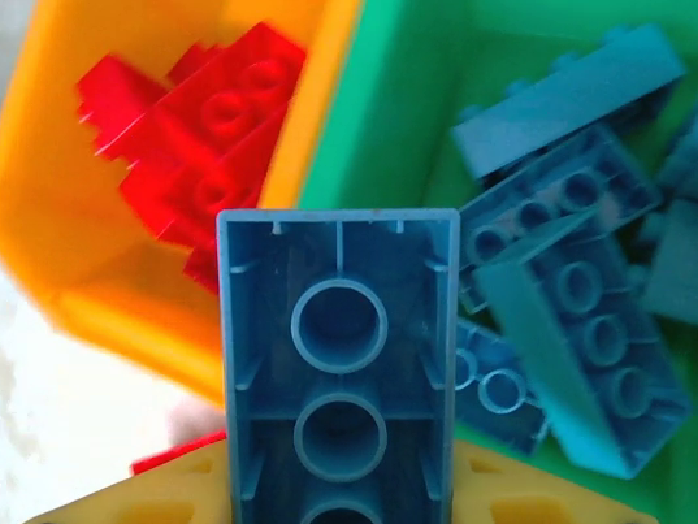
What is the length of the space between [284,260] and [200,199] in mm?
105

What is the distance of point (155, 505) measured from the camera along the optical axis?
6.8cm

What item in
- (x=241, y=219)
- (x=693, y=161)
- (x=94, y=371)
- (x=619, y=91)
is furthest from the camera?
(x=94, y=371)

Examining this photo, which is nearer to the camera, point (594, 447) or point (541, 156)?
point (594, 447)

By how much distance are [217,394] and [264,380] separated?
0.361ft

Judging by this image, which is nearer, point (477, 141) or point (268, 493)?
point (268, 493)

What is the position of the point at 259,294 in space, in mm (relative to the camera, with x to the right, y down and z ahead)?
(-13, 5, 76)

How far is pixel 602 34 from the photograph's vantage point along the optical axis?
0.580 feet

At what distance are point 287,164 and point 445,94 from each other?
0.252 feet

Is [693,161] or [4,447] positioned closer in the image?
[693,161]

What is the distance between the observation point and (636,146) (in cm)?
17.2

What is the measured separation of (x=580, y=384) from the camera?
0.421ft

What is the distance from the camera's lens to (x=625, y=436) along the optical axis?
0.134m

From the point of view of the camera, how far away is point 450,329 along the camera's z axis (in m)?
0.068

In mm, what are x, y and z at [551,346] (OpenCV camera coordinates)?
(52, 22, 132)

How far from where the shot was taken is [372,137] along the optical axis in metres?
0.138

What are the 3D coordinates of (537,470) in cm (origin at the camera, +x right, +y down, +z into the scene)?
(2.9, 3.2, 7.8)

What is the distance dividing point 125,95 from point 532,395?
0.164 m

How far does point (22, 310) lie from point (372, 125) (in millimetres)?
232

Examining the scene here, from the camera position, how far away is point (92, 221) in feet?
0.675

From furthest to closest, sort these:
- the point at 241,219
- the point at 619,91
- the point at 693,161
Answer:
the point at 619,91 > the point at 693,161 > the point at 241,219

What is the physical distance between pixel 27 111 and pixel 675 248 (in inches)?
8.20

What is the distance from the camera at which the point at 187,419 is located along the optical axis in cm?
22.4
